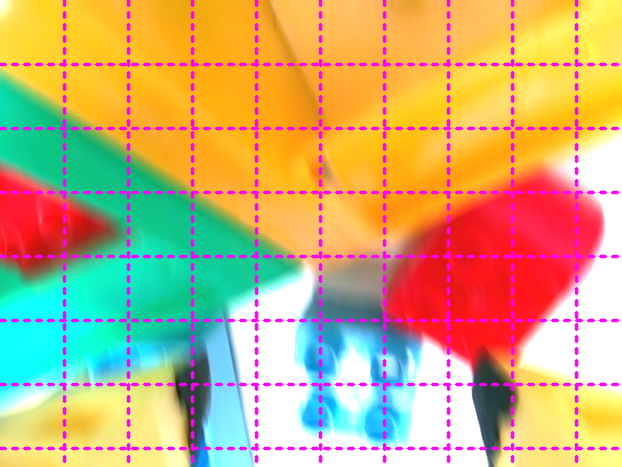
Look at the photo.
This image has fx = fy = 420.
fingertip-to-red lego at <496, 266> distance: 4.2 cm
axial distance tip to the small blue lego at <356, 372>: 0.7 cm
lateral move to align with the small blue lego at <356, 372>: 0.4 cm to the right
